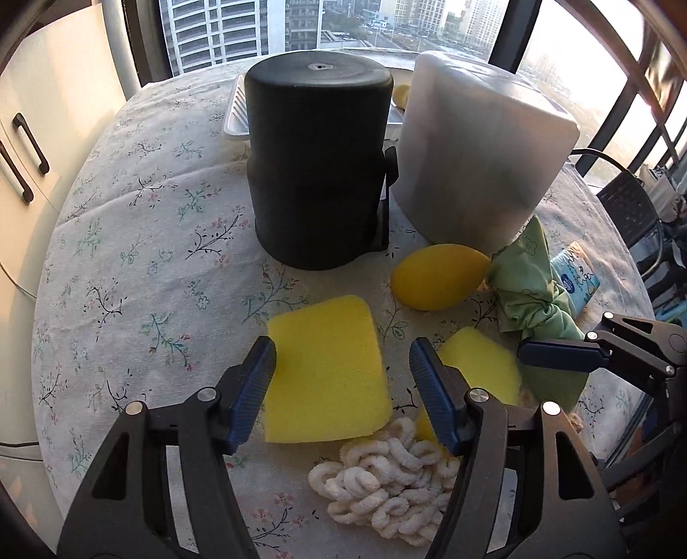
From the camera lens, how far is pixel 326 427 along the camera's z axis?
10.2 centimetres

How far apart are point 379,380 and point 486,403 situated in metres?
0.052

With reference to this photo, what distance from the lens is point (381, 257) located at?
0.179 m

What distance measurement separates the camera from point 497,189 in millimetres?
130

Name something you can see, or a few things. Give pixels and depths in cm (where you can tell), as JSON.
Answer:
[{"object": "chair", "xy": [631, 211]}, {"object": "flat yellow sponge", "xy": [326, 366], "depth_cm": 11.6}, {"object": "white tray", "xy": [236, 116], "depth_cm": 21.6}, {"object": "white knotted rope", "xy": [387, 477]}, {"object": "green cloth", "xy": [535, 297], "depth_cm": 12.7}, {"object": "yellow foam egg", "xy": [438, 275], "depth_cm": 14.0}]

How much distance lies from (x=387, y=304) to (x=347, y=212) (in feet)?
0.205

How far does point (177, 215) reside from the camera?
0.604 ft

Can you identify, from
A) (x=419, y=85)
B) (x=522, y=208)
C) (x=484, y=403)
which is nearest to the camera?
(x=484, y=403)

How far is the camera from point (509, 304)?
0.141m

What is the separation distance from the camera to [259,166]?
118 millimetres

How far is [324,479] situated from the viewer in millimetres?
90

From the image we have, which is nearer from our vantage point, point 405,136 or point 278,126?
point 278,126

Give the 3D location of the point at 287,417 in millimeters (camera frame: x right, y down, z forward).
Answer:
(-25, 65, 107)

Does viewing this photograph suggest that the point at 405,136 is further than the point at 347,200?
Yes

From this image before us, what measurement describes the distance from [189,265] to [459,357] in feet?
0.582

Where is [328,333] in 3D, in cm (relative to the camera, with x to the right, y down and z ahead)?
(-0.6, 2.8, 12.4)

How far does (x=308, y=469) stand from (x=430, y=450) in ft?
0.213

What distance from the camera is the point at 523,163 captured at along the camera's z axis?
11.4 cm
